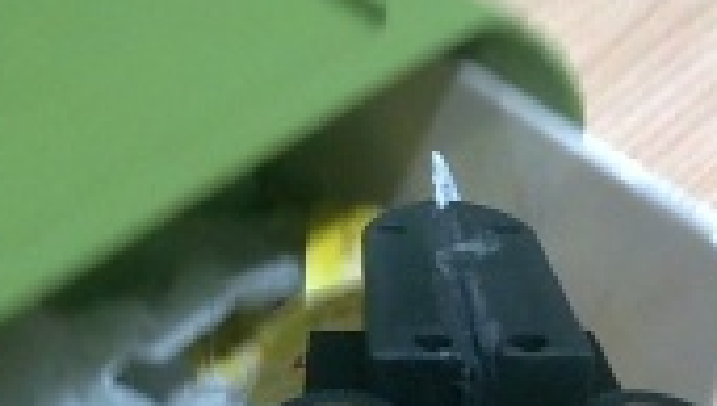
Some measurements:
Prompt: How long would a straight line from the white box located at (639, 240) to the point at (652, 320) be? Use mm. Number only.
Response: 14

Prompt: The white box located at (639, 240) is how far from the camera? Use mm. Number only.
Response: 134

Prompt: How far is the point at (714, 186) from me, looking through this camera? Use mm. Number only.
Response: 288

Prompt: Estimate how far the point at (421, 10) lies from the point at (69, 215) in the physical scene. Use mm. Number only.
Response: 61

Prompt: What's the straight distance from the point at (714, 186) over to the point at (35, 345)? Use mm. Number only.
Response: 214

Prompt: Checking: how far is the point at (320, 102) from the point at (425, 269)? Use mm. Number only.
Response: 39

